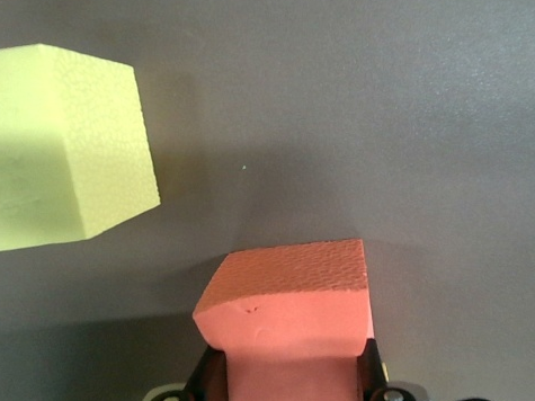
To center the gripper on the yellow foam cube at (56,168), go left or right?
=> left
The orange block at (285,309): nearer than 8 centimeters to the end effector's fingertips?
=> yes
